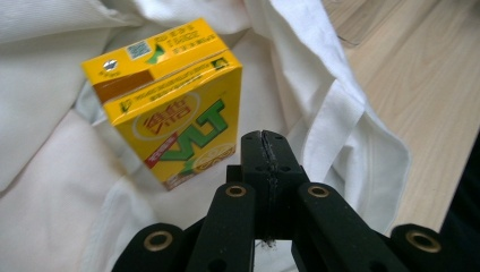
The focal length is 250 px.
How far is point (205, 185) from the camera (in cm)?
19.5
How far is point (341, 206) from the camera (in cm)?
6.5
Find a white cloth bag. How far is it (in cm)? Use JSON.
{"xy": [78, 203], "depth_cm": 14.5}
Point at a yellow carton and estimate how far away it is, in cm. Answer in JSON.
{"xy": [165, 81], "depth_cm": 10.8}
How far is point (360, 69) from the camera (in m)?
0.256
